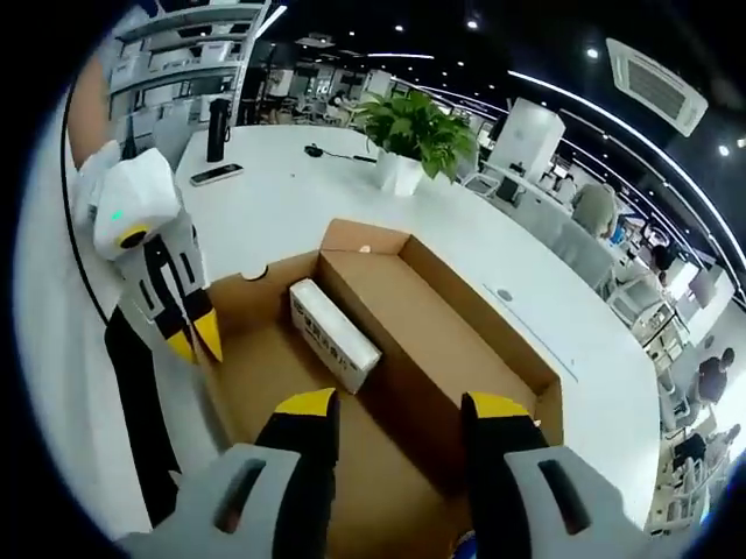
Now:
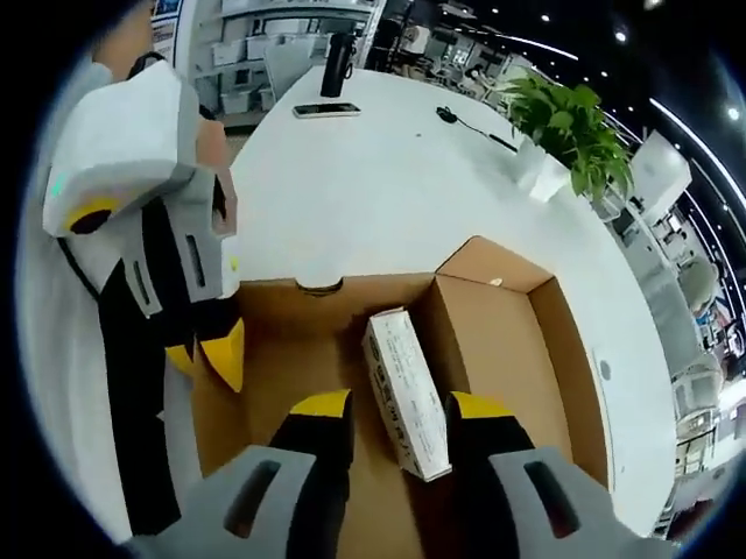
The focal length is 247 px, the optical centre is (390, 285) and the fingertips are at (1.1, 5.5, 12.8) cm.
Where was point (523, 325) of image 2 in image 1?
[406, 277]
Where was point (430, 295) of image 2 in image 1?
[321, 265]
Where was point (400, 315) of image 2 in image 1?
[308, 282]
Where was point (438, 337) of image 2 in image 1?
[341, 294]
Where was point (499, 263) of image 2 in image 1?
[362, 235]
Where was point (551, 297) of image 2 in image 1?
[418, 251]
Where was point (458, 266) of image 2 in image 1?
[333, 242]
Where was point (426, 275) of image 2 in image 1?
[314, 252]
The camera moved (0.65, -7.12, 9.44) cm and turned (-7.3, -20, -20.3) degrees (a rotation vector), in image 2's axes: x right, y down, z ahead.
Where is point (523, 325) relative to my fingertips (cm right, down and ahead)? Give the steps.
Same point in image 1: (406, 277)
Lens distortion: too large to triangulate
Depth ≈ 20.4 cm
Right of the camera ≈ 12.4 cm
Down from the camera ≈ 3.8 cm
From the fingertips = (right, down, depth) − fingertips = (12.4, 3.8, 20.4) − (1.1, 5.5, 12.8) = (11.3, -1.7, 7.6) cm
Would the fingertips close on that exact spot? no
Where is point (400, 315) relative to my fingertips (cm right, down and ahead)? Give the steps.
Same point in image 1: (308, 282)
Lens distortion: small
Corrected for the turn = (308, 282) rotated by (7.3, 20, 20.3) degrees = (406, 239)
Parallax in y = 239 − 315 = -76 px
Pixels from centre = 239 − 285 = -46 px
Depth = (focal length × move down − pixels from centre × move ahead) ÷ parallax = (247 × (-7.12) − (-46) × 9.44) ÷ (-76) = (-1758.64 − (-434.24)) ÷ (-76) = -1324.4 ÷ (-76) = 17.4 cm
Right of the camera = (x − centre x) × depth ÷ focal length = (400 − 390) × 17.4 ÷ 247 = 0.7 cm
Down from the camera = (y − centre y) × depth ÷ focal length = (315 − 285) × 17.4 ÷ 247 = 2.1 cm
From the fingertips = (right, down, depth) − fingertips = (0.7, 2.1, 17.4) − (1.1, 5.5, 12.8) = (-0.4, -3.4, 4.6) cm
Would the fingertips close on that exact spot? no
